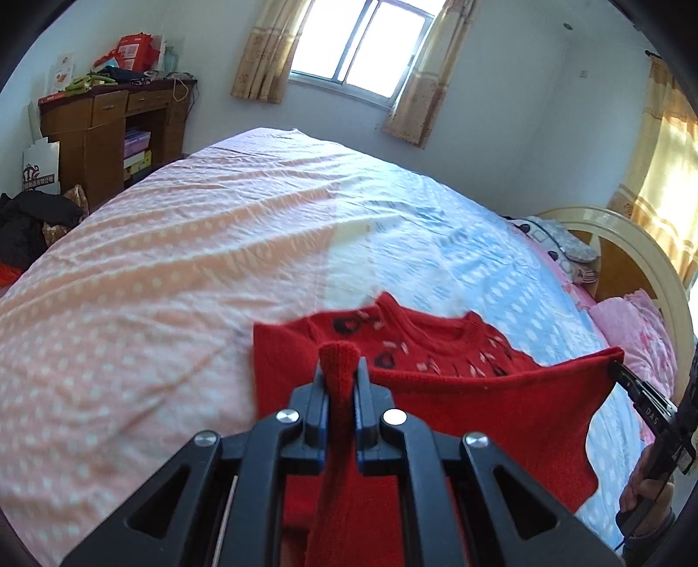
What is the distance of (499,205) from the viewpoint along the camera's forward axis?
6.842ft

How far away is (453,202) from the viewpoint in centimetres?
104.0

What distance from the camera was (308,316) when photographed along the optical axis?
25.9 centimetres

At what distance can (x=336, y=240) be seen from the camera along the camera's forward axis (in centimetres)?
39.7

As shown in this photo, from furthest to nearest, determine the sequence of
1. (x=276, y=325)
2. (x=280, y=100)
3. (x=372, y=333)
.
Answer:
(x=280, y=100) > (x=372, y=333) > (x=276, y=325)

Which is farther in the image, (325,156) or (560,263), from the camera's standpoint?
(560,263)

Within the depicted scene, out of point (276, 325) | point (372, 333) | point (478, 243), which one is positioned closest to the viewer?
point (276, 325)

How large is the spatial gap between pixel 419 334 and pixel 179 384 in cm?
24.9

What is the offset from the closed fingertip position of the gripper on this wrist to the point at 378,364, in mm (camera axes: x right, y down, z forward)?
(36, 28, 118)

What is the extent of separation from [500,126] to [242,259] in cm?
245.7

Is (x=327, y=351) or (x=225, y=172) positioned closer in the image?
(x=327, y=351)

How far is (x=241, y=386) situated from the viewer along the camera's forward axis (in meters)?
0.188

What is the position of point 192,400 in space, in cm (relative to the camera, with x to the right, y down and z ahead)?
(-10.6, 7.3, 16.1)

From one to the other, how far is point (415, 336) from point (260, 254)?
200 mm

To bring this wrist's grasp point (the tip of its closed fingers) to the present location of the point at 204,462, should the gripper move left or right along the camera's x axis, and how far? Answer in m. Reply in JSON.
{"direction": "left", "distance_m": 0.035}

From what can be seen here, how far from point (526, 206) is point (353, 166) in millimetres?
1813

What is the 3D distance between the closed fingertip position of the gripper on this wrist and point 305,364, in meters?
0.073

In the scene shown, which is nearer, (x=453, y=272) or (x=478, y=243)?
(x=453, y=272)

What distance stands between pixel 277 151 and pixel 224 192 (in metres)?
0.430

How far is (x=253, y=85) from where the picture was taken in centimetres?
141.3

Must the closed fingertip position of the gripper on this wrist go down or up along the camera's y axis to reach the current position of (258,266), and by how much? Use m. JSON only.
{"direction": "up", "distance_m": 0.071}

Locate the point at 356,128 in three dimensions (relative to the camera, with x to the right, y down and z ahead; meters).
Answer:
(0.124, -1.326, 1.781)

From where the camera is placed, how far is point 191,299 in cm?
21.8

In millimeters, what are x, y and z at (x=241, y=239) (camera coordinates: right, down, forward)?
(-117, -69, 293)

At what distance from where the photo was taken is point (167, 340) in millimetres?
181

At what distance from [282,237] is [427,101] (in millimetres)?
1959

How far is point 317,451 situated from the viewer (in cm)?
6.7
